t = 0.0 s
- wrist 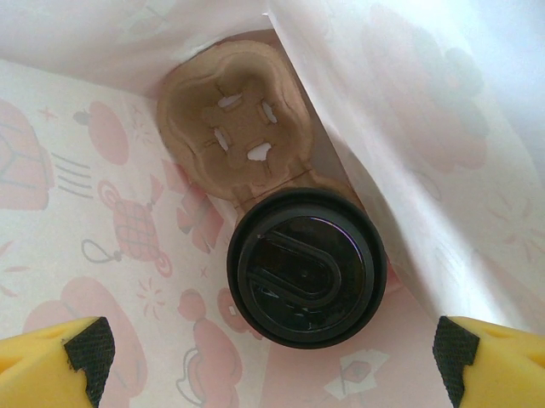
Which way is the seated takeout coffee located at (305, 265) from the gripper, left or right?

Right.

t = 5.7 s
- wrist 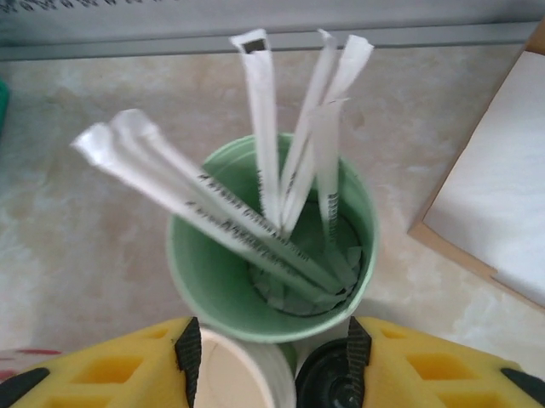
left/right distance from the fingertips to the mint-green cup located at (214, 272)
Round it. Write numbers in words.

Left four centimetres.

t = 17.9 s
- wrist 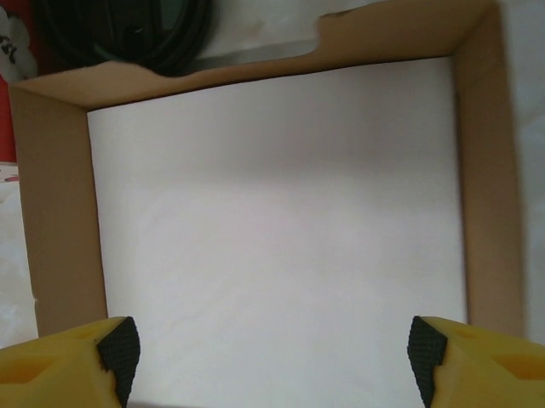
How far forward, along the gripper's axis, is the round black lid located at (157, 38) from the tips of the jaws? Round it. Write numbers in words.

Thirteen centimetres.

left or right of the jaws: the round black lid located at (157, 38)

Left.

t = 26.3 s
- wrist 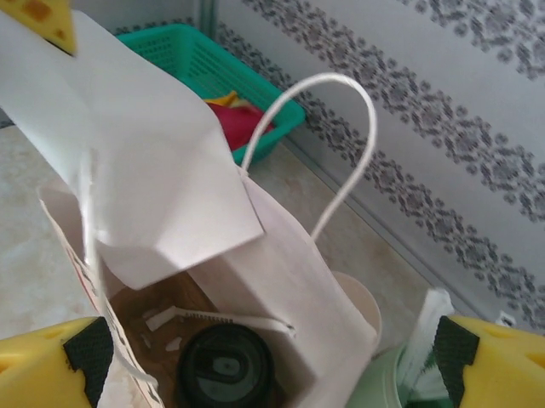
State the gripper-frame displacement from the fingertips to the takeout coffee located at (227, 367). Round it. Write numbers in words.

Left four centimetres / down eighteen centimetres / forward fourteen centimetres.

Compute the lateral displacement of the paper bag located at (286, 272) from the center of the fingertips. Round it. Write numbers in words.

Right one centimetre.

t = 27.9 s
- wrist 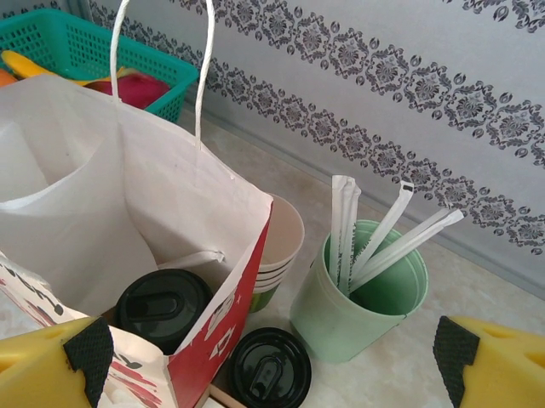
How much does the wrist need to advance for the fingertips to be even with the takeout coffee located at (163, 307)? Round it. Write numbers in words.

Sixteen centimetres.

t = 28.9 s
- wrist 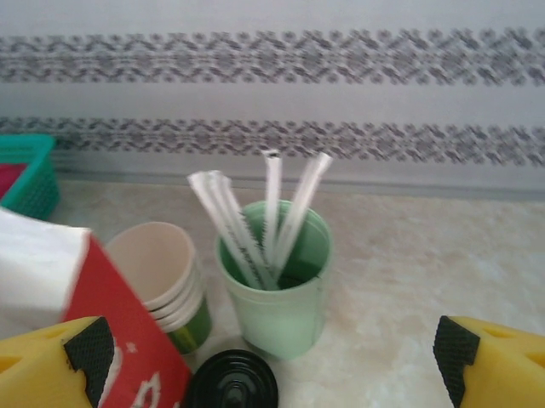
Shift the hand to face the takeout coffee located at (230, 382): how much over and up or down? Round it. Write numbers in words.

Left four centimetres / down twenty-four centimetres.

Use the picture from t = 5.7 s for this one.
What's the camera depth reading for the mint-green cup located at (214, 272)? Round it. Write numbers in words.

Twenty-one centimetres.

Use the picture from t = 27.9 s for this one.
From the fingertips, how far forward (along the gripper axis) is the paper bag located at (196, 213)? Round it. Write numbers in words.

Nineteen centimetres.

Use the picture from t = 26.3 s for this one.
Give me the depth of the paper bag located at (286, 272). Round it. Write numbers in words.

Twenty-seven centimetres.

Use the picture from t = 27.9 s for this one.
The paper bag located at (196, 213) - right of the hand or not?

No.

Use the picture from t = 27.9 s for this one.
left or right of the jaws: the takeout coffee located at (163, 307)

Left.

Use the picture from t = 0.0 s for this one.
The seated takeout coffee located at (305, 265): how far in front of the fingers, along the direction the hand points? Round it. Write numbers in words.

Seven centimetres.

